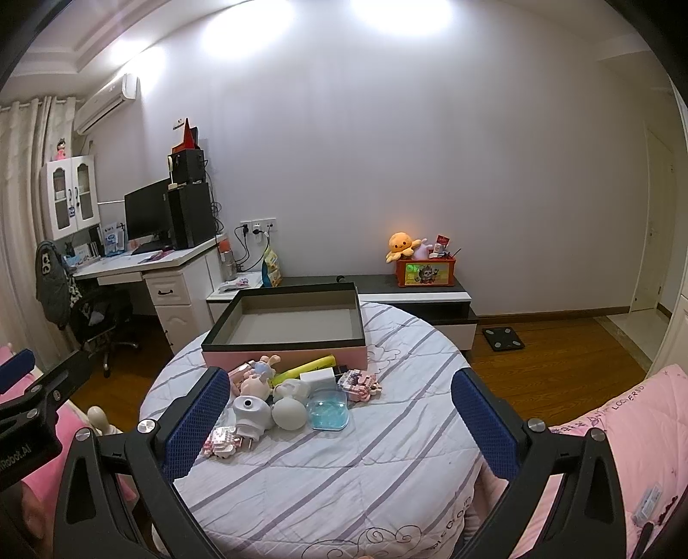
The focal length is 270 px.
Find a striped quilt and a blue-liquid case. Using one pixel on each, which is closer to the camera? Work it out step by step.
Striped quilt: pixel (344, 473), depth ≈ 24.8 cm
Blue-liquid case: pixel (329, 409), depth ≈ 32.7 cm
Comparison: 24.8 < 32.7
Closer to the camera: striped quilt
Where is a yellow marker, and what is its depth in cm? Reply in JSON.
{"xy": [305, 366], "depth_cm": 38.2}
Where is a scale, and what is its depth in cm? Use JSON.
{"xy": [503, 338], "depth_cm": 152.1}
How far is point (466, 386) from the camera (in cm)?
9.0
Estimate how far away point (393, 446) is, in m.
0.28
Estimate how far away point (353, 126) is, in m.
1.30
